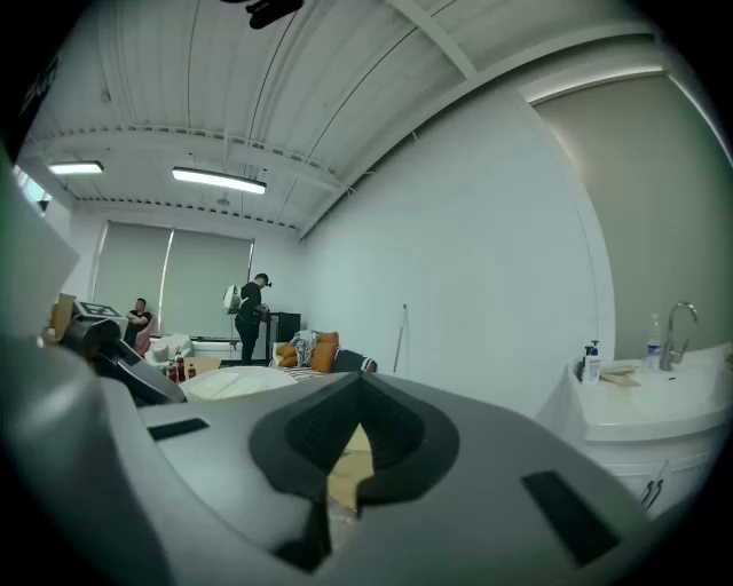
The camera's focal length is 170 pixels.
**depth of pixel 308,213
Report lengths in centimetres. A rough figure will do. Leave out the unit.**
299

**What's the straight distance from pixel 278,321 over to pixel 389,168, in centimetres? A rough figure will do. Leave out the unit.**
263

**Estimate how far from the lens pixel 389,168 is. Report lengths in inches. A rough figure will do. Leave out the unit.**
63

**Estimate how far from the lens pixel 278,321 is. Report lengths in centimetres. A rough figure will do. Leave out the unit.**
260

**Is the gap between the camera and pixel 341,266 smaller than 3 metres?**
yes

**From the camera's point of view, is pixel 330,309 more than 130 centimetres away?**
yes

